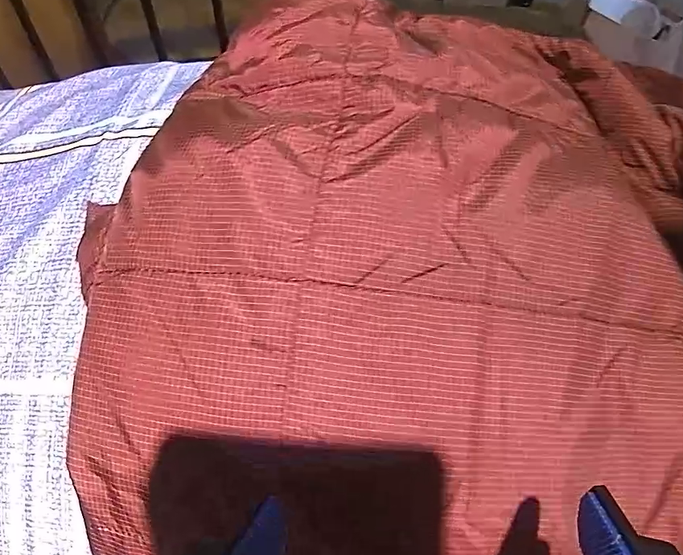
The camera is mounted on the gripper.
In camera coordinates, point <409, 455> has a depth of 0.147 m.
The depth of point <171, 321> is 0.161 m.
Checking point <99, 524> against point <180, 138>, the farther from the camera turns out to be point <180, 138>.
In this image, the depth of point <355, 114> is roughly 0.190 m.
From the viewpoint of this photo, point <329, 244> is 0.170 m away.
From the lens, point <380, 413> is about 0.151 m away.
